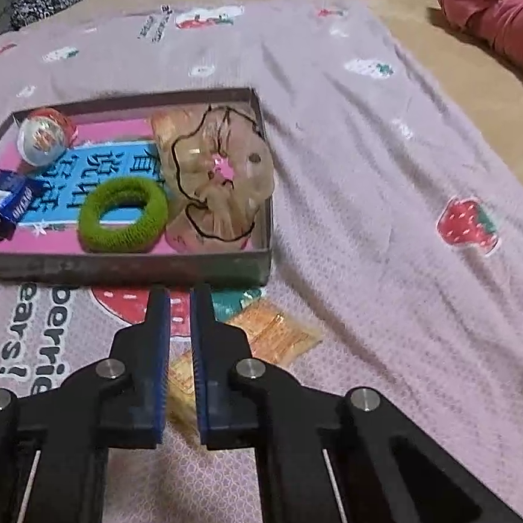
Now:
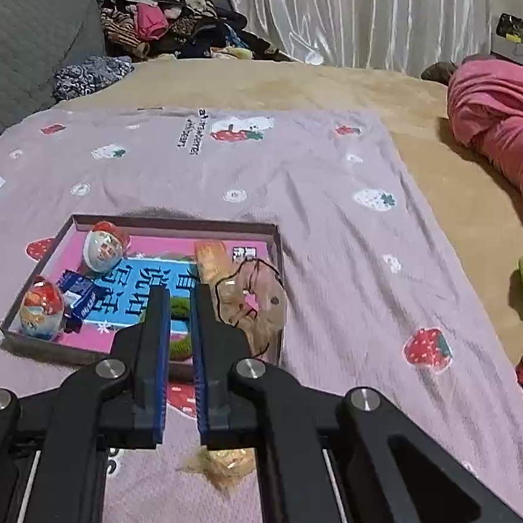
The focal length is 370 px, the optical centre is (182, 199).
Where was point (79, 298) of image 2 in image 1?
[8, 195]
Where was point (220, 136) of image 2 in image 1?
[185, 25]
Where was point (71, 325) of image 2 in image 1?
[0, 231]
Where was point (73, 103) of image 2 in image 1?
[30, 26]
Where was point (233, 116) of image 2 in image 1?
[199, 8]
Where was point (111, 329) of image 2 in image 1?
[48, 230]
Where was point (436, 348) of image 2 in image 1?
[477, 224]
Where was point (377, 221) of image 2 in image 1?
[375, 88]
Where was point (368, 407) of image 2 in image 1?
on the gripper
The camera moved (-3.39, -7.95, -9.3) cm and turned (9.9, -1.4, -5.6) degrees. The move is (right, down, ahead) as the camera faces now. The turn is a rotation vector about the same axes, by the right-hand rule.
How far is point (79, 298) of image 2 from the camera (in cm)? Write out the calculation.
Match in image 1: (8, 195)
Lens distortion: too large to triangulate
Depth ~ 41.0 cm
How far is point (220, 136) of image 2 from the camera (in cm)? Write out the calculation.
Match in image 1: (185, 25)
Lens distortion: too large to triangulate
Depth ~ 81.4 cm
